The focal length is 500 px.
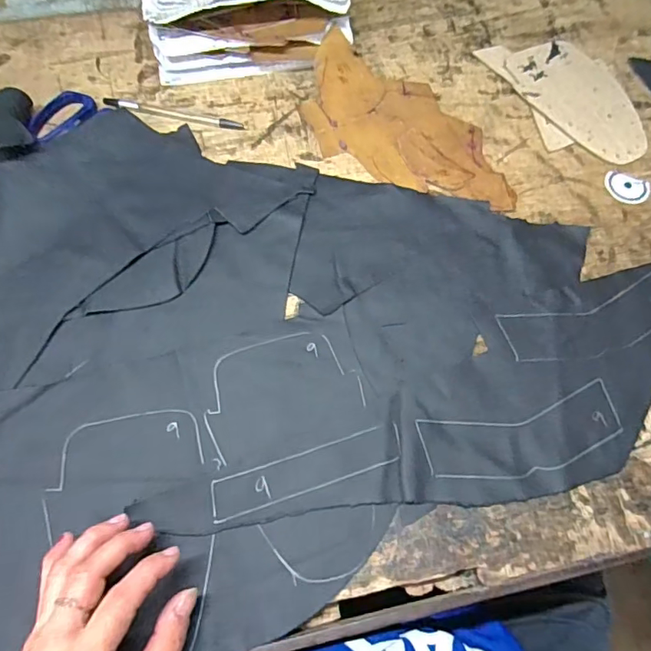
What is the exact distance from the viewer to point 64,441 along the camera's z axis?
344 mm

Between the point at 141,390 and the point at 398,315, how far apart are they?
20.3 centimetres

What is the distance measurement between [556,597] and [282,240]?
14.60 inches

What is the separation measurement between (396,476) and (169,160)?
335 mm

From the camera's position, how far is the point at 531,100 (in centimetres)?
49.1

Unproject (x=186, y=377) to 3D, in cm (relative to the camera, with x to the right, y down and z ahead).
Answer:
(-10.2, 3.8, 36.6)

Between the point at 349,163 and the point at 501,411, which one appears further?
the point at 349,163

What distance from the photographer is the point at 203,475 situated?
0.338 metres

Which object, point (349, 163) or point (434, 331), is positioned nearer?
point (434, 331)

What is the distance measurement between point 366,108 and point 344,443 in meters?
0.319

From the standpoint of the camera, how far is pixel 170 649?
0.274m

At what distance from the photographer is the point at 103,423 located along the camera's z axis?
353 mm

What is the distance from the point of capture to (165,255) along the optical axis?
40.4 centimetres

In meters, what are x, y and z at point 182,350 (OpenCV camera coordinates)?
(-0.108, 0.019, 0.375)

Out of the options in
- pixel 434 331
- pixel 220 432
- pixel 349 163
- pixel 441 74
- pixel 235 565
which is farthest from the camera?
pixel 441 74

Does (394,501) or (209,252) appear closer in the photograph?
(394,501)

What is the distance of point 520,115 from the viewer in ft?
1.602

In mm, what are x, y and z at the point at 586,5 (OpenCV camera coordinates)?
(292, -357, 556)

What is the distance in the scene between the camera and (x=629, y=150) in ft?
1.540

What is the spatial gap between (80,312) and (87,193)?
110 mm

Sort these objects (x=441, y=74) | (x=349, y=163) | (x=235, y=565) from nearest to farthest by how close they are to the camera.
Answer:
(x=235, y=565), (x=349, y=163), (x=441, y=74)

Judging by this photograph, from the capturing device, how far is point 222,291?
1.305ft

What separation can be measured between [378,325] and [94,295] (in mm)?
223
